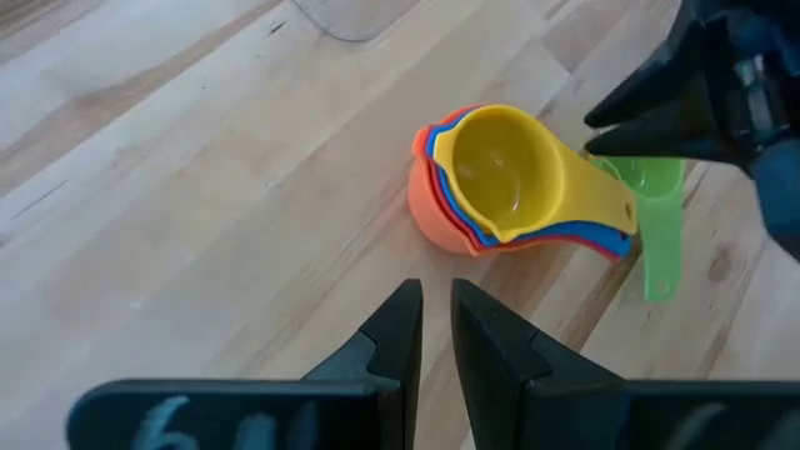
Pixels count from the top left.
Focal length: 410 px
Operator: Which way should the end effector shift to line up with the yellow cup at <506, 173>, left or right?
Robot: The yellow cup at <506, 173>? right.
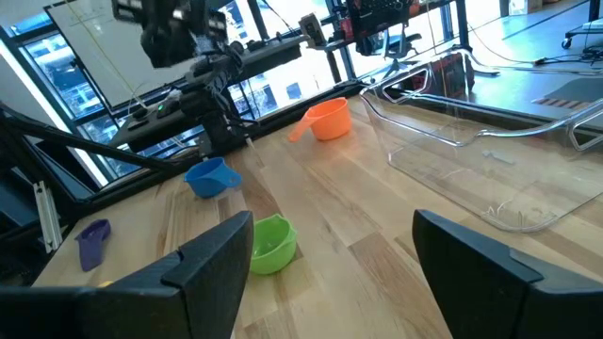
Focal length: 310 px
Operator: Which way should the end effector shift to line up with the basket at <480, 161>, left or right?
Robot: The basket at <480, 161>? right.
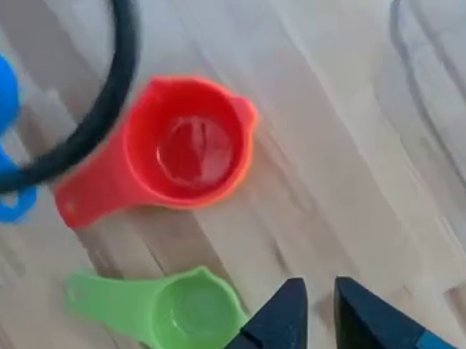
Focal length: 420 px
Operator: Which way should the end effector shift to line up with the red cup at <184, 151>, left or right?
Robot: The red cup at <184, 151>? left.
